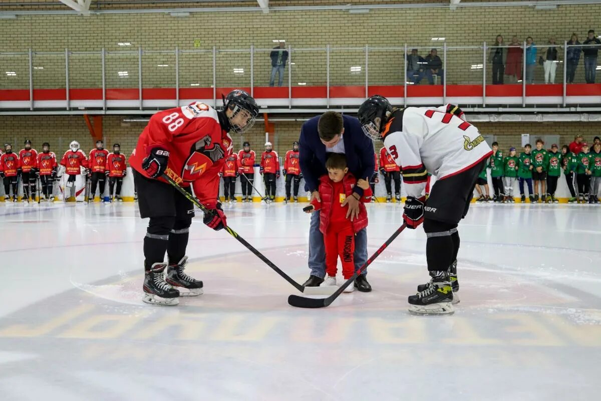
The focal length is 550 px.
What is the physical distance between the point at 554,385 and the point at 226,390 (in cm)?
100

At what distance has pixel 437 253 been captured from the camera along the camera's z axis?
8.97 ft

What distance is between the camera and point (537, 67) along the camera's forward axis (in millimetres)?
13609

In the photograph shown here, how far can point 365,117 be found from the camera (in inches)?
111

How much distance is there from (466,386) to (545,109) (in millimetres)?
13734

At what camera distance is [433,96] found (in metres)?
13.9

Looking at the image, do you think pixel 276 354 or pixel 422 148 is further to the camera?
pixel 422 148

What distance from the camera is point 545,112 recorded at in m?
14.2

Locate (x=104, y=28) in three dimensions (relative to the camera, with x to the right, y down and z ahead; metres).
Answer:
(-6.17, -5.42, 17.36)

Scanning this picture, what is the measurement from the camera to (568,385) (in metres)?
1.68

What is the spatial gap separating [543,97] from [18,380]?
554 inches

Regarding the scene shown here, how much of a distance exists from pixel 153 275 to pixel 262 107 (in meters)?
12.1

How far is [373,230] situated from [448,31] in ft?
39.3

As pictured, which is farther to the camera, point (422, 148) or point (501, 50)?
point (501, 50)

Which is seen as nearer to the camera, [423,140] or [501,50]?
[423,140]

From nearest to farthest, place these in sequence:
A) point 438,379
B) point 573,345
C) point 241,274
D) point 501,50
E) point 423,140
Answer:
point 438,379 → point 573,345 → point 423,140 → point 241,274 → point 501,50

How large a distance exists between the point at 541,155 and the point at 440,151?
39.1 ft

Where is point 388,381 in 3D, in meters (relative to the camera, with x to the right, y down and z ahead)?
(0.28, 0.57, 1.73)

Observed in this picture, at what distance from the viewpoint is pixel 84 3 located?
1525 cm

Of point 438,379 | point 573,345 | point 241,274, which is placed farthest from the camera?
point 241,274

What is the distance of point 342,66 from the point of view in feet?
46.8

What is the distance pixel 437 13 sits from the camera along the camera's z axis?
16531 mm

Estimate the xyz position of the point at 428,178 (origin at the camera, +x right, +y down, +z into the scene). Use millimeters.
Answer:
(664, -113, 2854)
